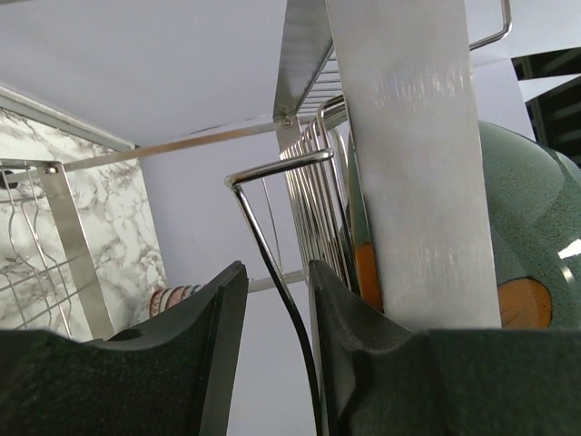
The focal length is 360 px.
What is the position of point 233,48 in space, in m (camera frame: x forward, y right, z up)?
(0.548, -0.093, 0.270)

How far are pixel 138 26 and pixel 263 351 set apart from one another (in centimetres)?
72.3

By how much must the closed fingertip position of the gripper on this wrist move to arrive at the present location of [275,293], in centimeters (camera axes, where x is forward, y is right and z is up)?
(73.0, -3.8, -15.7)

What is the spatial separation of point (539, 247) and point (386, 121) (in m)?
0.075

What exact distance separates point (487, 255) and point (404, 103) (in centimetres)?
5.0

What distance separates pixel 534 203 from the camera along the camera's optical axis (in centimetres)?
12.7

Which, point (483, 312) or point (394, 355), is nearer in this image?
point (394, 355)

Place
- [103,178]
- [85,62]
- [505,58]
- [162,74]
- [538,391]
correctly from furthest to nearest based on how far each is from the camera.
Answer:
1. [505,58]
2. [103,178]
3. [162,74]
4. [85,62]
5. [538,391]

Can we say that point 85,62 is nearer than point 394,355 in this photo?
No

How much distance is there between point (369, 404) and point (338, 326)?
0.029 meters

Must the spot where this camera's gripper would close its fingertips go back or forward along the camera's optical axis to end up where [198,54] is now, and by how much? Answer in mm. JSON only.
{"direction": "forward", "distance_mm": 388}

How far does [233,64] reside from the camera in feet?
1.974

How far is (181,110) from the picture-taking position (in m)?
0.732

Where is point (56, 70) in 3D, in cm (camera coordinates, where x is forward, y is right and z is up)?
(48.2, -32.5, 20.9)

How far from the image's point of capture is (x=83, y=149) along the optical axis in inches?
24.79

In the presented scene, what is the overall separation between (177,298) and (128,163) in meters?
0.359

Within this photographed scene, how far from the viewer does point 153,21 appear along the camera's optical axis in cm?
43.8

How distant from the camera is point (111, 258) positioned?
63.3cm

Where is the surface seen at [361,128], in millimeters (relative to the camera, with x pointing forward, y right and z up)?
(105, 20, 28)

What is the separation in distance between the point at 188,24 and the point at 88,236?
1.197ft

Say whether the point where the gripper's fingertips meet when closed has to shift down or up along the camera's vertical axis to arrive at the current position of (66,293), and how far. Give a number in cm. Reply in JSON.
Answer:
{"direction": "down", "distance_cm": 8.2}

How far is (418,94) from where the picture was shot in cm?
10.2

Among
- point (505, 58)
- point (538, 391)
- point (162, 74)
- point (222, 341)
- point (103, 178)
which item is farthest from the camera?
point (505, 58)

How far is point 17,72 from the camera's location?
463 mm

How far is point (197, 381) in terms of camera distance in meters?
0.070

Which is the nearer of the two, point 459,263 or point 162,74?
point 459,263

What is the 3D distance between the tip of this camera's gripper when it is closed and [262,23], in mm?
465
